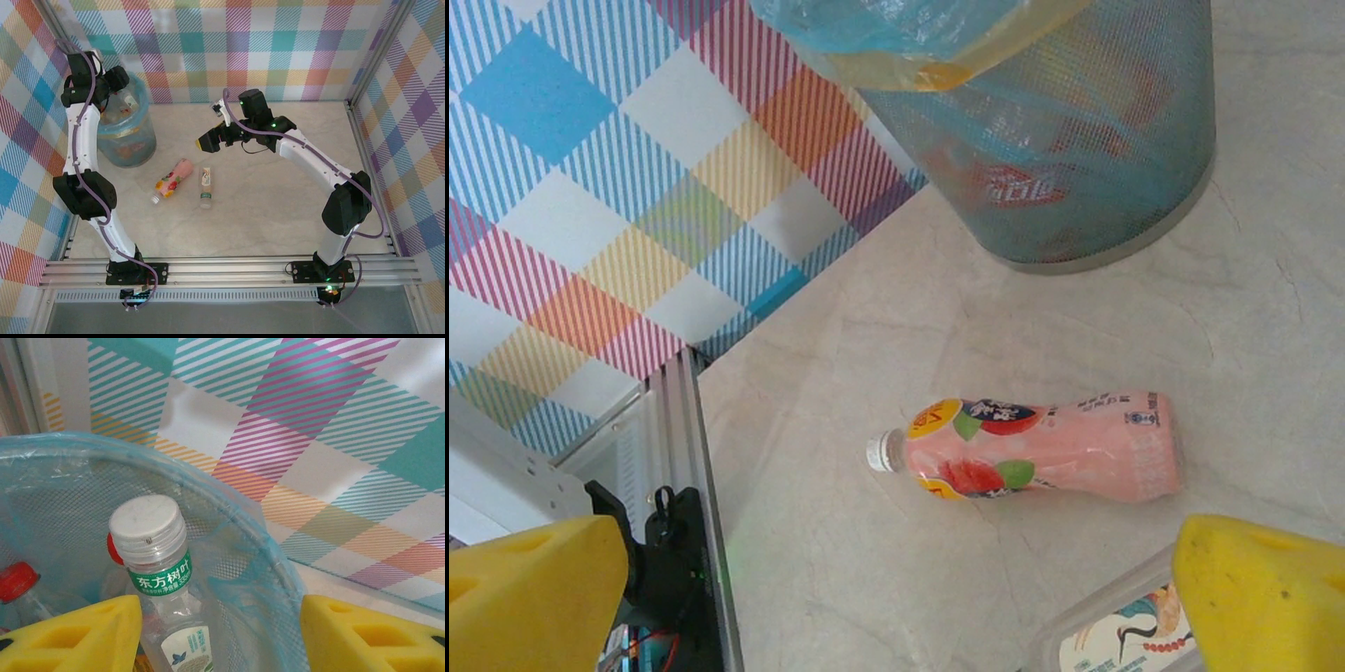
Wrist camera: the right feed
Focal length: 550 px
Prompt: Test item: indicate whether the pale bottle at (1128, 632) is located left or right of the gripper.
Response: From what I can see, right.

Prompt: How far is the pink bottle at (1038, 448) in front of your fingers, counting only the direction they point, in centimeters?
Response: 20.0 centimeters forward.

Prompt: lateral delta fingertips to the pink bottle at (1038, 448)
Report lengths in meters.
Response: Roughly 0.086 meters to the right.

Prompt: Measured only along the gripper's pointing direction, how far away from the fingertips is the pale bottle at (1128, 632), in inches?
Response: 4.1 inches in the pointing direction.

